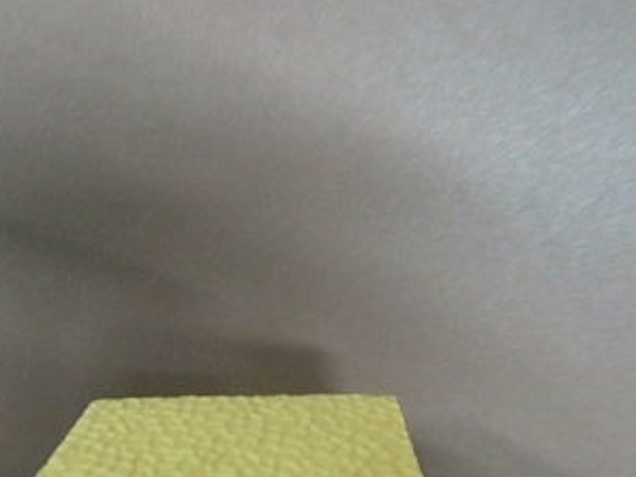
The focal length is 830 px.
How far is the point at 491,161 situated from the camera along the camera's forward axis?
18.5cm

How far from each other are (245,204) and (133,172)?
1.05 inches

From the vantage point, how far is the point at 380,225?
0.187 metres

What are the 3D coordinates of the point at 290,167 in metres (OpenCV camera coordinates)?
(-0.006, -0.016, 0.187)

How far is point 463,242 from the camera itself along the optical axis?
0.187 metres

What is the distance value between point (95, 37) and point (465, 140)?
86 millimetres

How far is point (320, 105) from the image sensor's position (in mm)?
186

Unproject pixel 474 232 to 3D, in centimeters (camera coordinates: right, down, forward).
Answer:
(3.5, -0.1, 18.7)

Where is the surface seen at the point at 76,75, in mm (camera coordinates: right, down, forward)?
(-55, -37, 188)

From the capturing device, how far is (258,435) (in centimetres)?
14.0

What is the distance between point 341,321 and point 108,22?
86 mm

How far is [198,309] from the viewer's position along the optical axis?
192 mm

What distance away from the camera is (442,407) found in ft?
0.625

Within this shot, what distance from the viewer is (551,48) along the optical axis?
18.2 centimetres

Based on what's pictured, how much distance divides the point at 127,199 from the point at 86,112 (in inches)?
0.86

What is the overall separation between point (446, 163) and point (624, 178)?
39mm

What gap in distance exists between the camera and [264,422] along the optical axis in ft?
0.476

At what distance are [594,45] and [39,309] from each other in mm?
139
